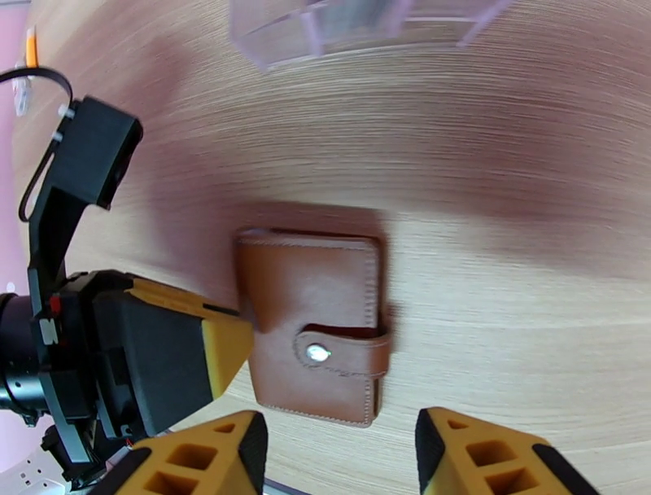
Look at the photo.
> Tell me how far the end effector's fingertips are from the wallet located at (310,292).
1. 4 cm 2. 7 cm 3. 15 cm
2.
